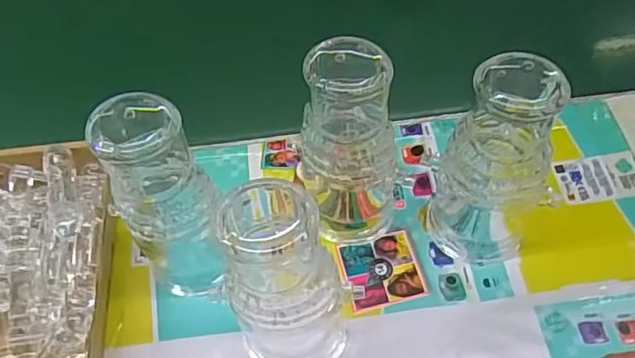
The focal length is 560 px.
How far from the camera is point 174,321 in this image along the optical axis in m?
0.454

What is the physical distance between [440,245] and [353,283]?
0.081m

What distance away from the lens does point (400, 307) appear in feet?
1.440

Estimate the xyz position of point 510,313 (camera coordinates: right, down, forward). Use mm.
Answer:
(150, 104, 431)

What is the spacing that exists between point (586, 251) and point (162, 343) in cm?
34.4

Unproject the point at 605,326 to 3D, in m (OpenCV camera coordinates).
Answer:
(0.218, 0.112, 0.419)

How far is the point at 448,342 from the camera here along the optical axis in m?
0.420

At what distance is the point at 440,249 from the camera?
18.37 inches

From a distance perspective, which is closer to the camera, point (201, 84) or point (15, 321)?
point (15, 321)

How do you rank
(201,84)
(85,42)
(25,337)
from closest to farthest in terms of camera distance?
(25,337)
(85,42)
(201,84)

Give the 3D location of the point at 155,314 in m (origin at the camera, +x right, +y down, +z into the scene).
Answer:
(-0.128, 0.107, 0.448)

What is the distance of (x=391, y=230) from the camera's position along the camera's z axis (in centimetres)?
48.3

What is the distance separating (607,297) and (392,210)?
179mm

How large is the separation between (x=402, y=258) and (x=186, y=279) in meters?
0.178

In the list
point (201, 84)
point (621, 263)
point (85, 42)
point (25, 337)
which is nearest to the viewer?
point (25, 337)

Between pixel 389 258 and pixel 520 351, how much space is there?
121 mm

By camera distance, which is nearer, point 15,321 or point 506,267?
point 15,321

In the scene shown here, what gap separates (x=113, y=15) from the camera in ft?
3.012

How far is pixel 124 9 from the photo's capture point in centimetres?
91.8

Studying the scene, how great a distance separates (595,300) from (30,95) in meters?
0.826

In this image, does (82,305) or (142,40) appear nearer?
(82,305)

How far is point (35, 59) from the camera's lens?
871mm

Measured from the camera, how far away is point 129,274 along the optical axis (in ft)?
1.533
